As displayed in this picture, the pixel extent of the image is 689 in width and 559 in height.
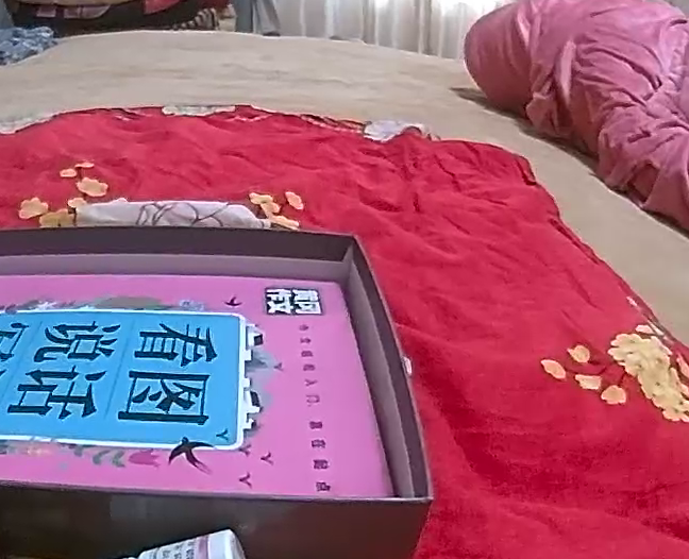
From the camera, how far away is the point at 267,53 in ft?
4.66

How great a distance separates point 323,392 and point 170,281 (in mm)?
137

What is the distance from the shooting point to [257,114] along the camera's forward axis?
2.535 feet

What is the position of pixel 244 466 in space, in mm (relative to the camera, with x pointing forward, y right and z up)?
(244, -38, -72)

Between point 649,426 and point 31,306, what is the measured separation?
347 mm

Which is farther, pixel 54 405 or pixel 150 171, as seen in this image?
pixel 150 171

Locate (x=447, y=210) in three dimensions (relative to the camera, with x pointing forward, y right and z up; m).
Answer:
(0.551, 0.088, 0.060)

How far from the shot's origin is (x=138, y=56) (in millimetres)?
1302

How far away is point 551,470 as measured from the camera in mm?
284

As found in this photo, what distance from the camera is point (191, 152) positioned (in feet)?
1.97

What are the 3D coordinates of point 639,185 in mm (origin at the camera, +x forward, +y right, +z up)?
(780, 382, 140)

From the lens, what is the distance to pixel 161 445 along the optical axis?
0.25 m

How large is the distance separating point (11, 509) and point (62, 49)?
1.53 meters

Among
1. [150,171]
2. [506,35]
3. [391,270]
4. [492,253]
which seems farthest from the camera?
[506,35]

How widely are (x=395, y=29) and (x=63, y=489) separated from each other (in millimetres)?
2846

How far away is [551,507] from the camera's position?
10.36 inches

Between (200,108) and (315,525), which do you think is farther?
(200,108)

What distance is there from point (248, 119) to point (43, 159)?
260 mm

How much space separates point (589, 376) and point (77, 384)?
0.901 ft

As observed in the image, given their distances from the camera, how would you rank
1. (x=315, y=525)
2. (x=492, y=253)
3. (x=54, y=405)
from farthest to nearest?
(x=492, y=253), (x=54, y=405), (x=315, y=525)

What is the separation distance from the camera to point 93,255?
38.2 cm

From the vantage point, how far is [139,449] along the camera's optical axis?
245mm

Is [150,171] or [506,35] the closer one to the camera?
[150,171]
